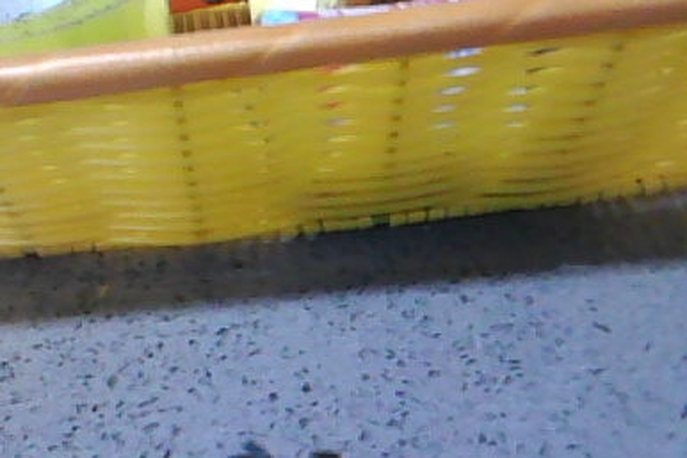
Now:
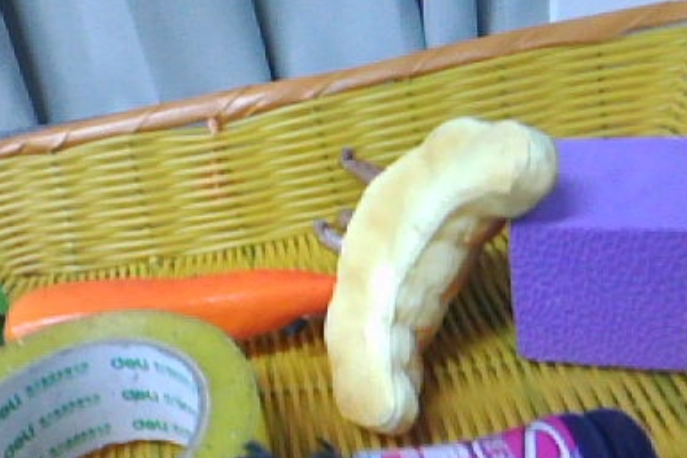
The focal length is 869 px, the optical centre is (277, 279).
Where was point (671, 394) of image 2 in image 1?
hidden
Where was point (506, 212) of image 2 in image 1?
out of view
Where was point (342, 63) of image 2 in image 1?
out of view
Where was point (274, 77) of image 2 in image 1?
out of view
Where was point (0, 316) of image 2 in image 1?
out of view
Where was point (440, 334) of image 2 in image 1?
hidden
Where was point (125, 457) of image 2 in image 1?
hidden
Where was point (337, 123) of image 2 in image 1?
out of view
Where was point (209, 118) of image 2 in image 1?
out of view
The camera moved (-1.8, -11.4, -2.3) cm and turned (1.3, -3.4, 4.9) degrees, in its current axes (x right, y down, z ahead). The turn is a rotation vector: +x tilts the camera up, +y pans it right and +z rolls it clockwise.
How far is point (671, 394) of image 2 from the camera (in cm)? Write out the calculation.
Match in image 1: hidden, so can't triangulate
Depth ≈ 30.6 cm
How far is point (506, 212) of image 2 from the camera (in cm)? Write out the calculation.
Match in image 1: out of view, so can't triangulate
Depth ≈ 30.3 cm
